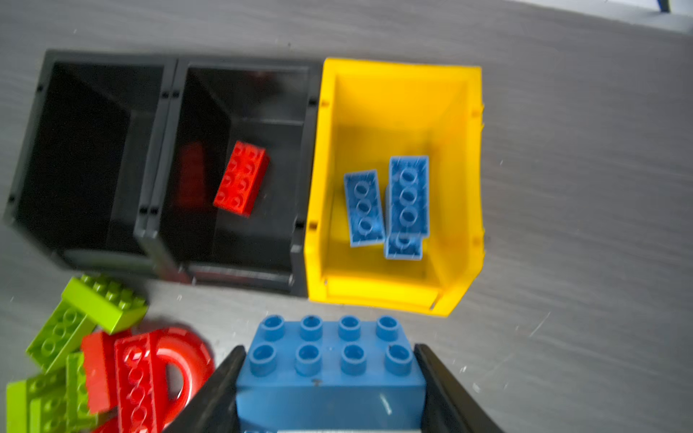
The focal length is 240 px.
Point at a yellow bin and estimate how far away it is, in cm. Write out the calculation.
Pixel: (463, 169)
Opposite edges: (311, 183), (480, 193)
Span in the image = sqrt((480 - 311)^2 + (193 - 183)^2) = 169 px
Physical span: about 12.0 cm
Distance = focal length * physical span / span in the image = 240 * 12.0 / 169 = 17.0 cm
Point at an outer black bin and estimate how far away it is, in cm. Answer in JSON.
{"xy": [105, 60], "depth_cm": 20.5}
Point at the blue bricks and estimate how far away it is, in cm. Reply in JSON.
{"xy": [409, 195], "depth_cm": 20.4}
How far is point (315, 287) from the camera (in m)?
0.198
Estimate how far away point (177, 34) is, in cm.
29.8
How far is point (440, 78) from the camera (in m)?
0.185
